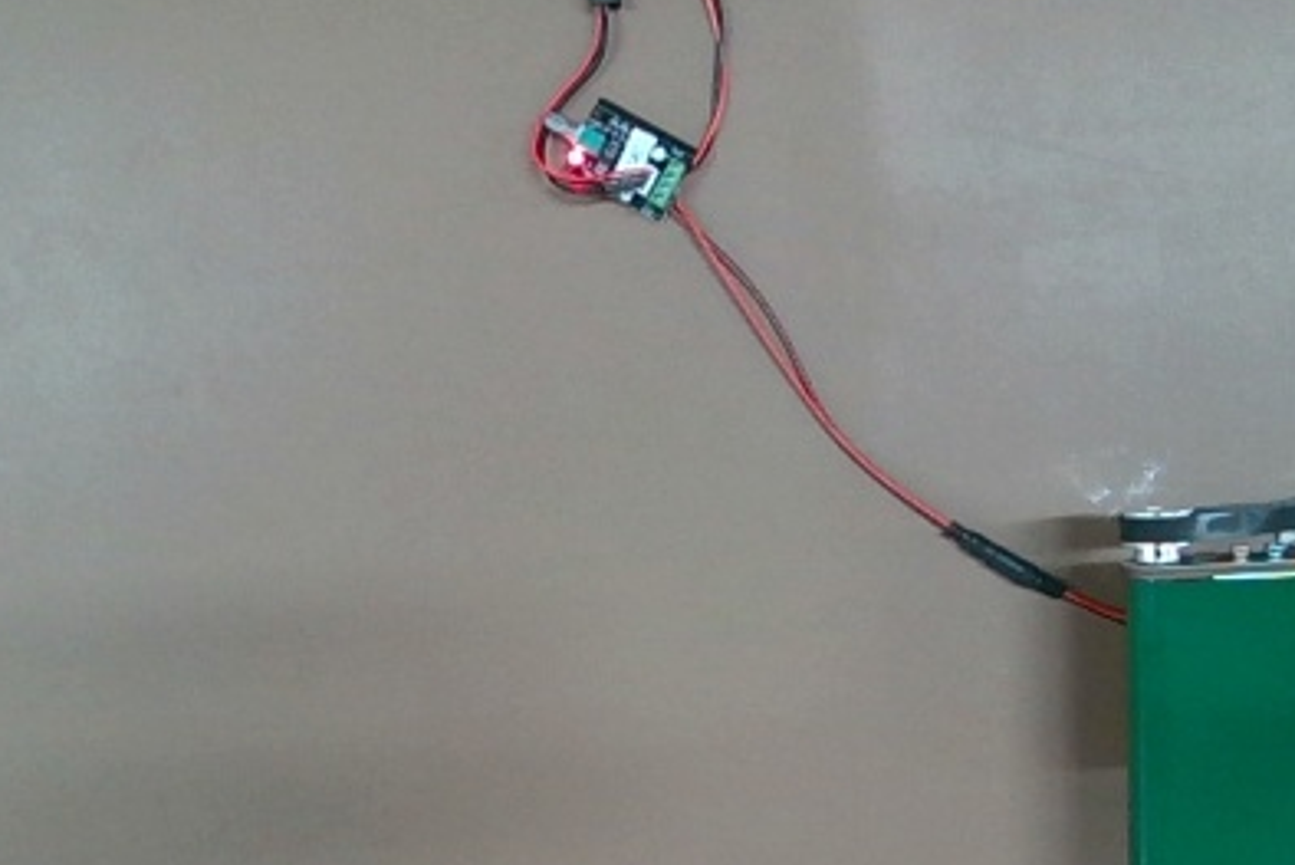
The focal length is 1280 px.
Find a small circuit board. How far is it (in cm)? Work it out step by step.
Pixel: (635, 156)
Opposite edges: (576, 131), (677, 185)
Apparent size = √((677 - 576)² + (185 - 131)²) = 115 px
True size ≈ 5.0 cm
Distance = focal length × true size / apparent size = 1280 × 5.0 / 115 = 55.7 cm
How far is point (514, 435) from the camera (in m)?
0.581
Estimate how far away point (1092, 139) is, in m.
0.551
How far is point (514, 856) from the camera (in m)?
0.608
